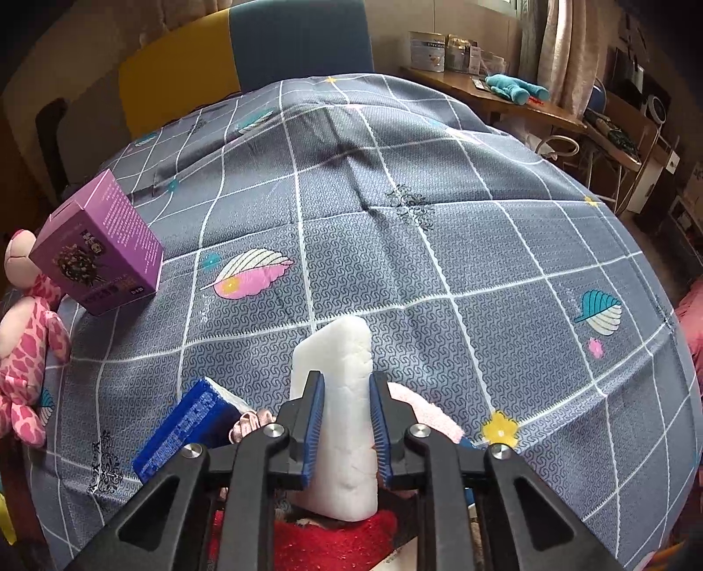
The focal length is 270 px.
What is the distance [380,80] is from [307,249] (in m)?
0.454

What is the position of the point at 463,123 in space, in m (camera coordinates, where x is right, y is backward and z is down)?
(0.217, -0.376, -0.336)

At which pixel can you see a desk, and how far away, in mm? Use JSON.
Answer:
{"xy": [495, 100], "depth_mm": 442}

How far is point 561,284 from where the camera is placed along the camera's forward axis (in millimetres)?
190

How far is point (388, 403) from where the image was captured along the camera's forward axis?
9.5 cm

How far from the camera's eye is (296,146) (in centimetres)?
30.4

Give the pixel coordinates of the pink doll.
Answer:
(27, 343)

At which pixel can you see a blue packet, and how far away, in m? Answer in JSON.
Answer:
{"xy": [185, 435], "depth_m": 0.103}

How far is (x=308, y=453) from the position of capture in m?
0.072

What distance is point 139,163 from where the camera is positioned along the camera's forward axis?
389 mm

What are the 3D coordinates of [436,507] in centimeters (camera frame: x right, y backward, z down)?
(2.1, -4.7, 4.6)

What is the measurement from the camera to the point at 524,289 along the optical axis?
191 mm

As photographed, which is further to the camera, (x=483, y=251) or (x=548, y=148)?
(x=548, y=148)

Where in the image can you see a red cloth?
(334, 540)

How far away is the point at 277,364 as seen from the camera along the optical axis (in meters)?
0.174

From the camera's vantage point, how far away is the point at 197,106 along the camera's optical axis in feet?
1.680

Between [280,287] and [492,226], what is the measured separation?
8.07 inches

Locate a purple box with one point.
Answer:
(95,255)

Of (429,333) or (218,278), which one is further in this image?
(218,278)

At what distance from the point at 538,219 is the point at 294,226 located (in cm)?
26.2

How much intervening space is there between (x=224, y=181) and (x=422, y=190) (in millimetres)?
255

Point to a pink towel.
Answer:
(422, 413)

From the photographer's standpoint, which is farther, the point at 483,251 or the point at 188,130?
the point at 188,130
